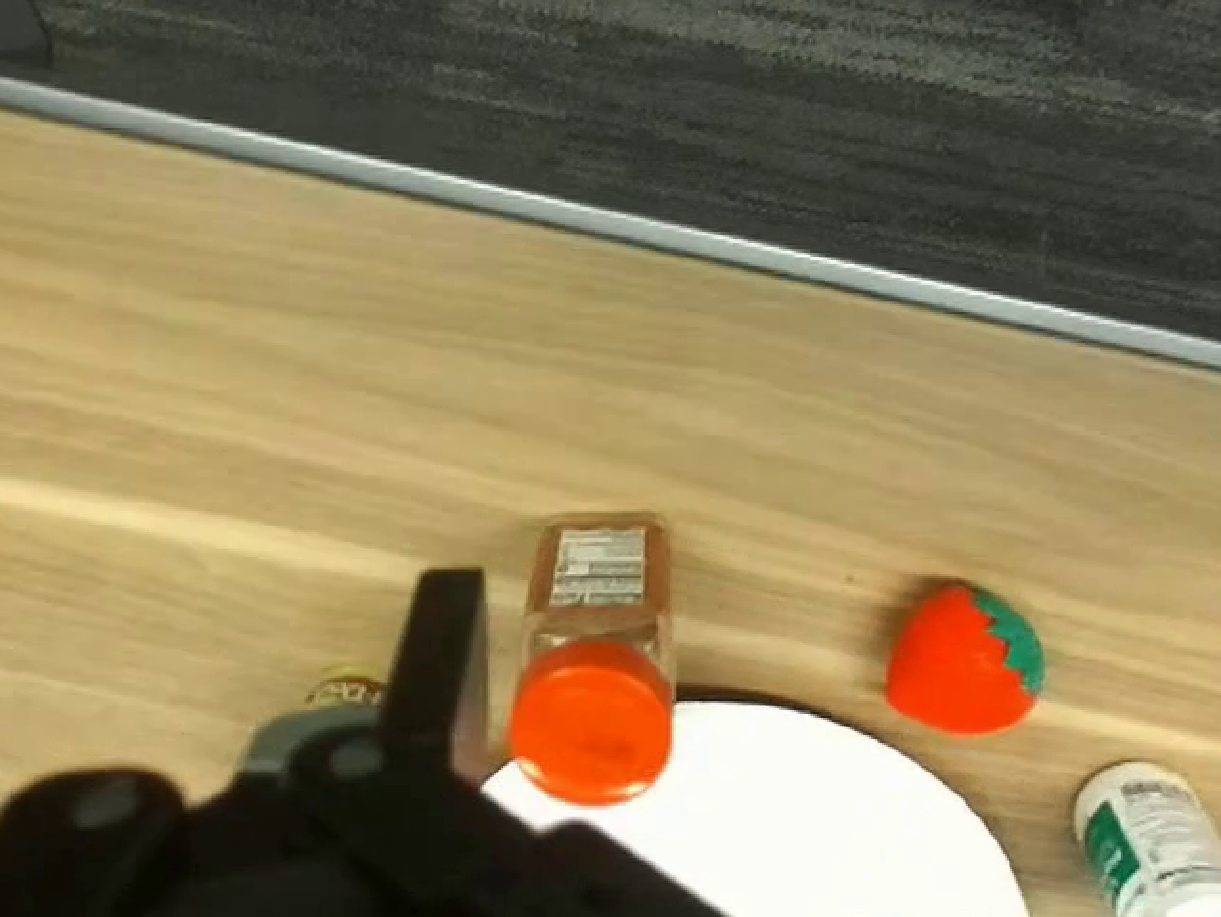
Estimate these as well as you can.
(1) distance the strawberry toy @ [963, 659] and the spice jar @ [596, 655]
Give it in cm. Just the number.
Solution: 13.0
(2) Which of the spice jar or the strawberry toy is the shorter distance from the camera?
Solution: spice jar
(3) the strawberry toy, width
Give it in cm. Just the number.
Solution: 4.8
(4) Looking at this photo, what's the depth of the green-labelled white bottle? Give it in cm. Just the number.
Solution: 43.3
